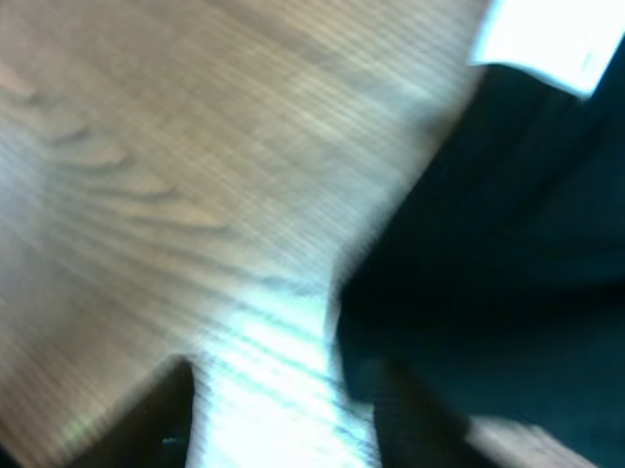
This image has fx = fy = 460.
The black fabric at (540, 285): nearer than 5 cm to the end effector's fingertips? (yes/no) Answer: no
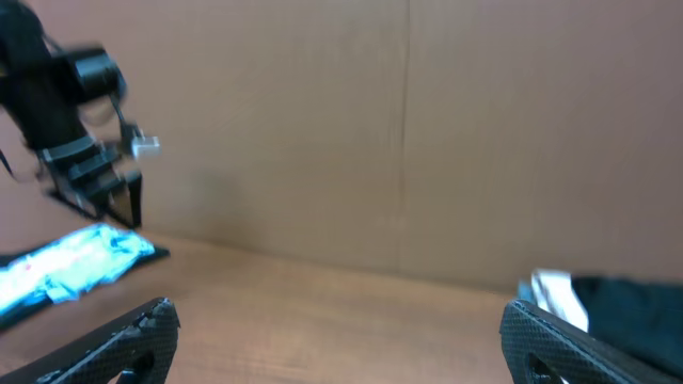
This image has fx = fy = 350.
The black fabric at (634, 309): nearer than 86 cm to the end effector's fingertips? (yes/no) Answer: yes
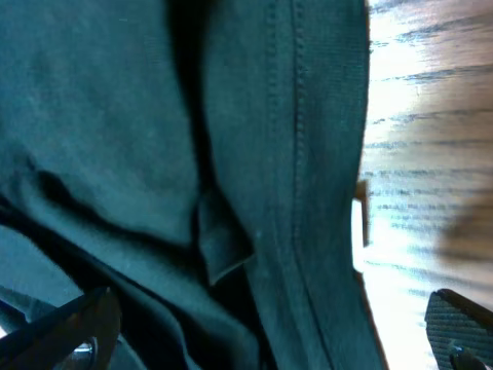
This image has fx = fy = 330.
The black cloth at (155, 117): nearer than 3 cm to the end effector's fingertips? (yes/no) Answer: no
